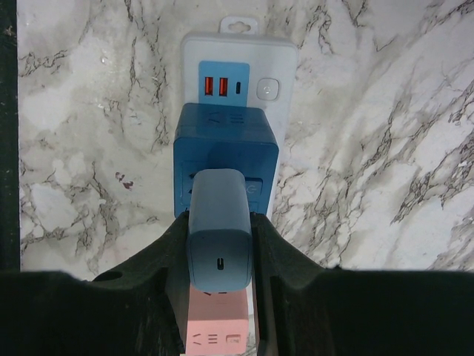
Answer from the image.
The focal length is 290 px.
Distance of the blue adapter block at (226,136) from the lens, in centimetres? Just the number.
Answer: 16.1
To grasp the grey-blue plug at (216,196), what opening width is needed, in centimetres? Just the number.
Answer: 2.5
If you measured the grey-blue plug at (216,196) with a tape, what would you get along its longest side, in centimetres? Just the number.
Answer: 5.9
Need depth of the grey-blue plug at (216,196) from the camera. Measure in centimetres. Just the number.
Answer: 13.3
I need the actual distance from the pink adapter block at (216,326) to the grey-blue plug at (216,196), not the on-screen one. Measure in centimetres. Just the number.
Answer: 16.9
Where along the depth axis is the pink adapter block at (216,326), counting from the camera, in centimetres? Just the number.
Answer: 25.2
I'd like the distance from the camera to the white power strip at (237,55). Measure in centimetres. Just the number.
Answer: 18.9
